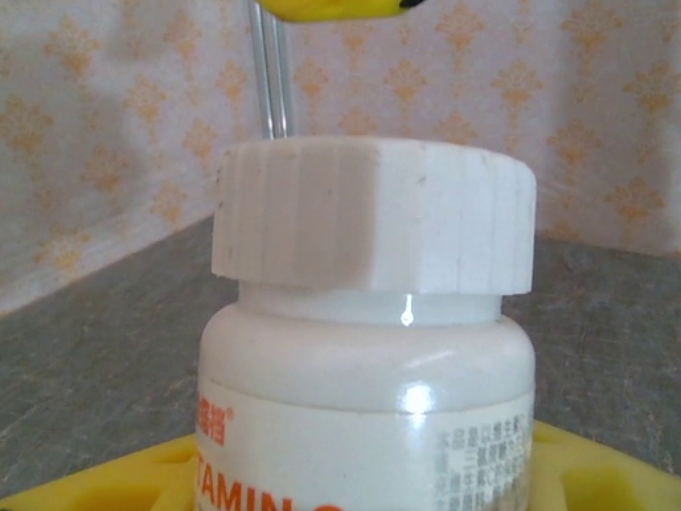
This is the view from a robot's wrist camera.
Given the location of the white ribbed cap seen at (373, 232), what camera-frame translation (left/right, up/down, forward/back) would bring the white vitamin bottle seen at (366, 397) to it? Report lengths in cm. 0.1 right, then 1.7 up, then 0.2 forward
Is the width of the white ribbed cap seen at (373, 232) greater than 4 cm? no
